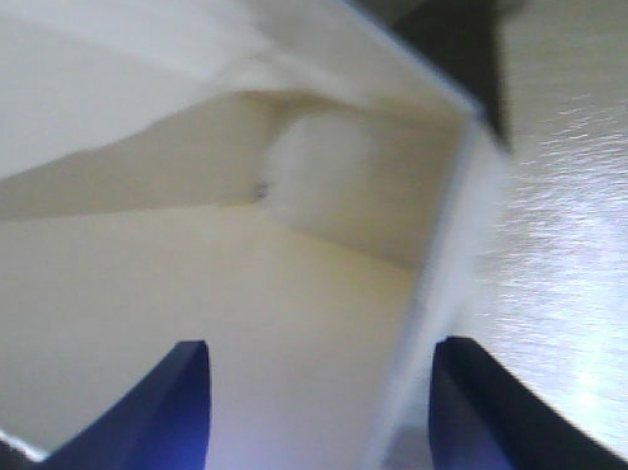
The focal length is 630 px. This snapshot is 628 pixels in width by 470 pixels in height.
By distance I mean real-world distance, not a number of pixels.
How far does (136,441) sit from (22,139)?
1.184 feet

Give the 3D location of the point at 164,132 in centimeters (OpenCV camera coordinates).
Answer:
(-11.9, -8.2, 50.7)

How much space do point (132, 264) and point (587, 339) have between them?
43.6 centimetres

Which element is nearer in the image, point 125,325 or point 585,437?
point 585,437

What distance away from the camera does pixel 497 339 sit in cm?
65.1

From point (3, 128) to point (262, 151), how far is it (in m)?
0.318

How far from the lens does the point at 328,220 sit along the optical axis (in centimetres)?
65.7

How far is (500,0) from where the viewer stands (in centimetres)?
61.5

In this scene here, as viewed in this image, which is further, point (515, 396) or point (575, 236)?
point (575, 236)

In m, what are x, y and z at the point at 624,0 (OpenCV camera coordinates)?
(0.281, -0.212, 0.571)

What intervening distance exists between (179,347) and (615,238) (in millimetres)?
566

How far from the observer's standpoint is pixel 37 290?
36.4 cm

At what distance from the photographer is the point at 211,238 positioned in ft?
1.762

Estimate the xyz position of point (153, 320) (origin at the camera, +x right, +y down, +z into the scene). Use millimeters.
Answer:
(-97, 52, 387)

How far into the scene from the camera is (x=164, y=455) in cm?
9.1

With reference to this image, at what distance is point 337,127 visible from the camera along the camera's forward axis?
25.82 inches

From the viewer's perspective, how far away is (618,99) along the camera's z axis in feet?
1.904

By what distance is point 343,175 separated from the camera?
0.653m

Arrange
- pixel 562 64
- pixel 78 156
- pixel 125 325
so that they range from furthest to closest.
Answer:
pixel 562 64 → pixel 78 156 → pixel 125 325

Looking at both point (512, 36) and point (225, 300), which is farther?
point (512, 36)

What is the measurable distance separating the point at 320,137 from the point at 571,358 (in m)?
0.335

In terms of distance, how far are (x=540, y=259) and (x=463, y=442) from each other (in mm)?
556

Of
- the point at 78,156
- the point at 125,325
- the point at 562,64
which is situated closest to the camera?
the point at 125,325
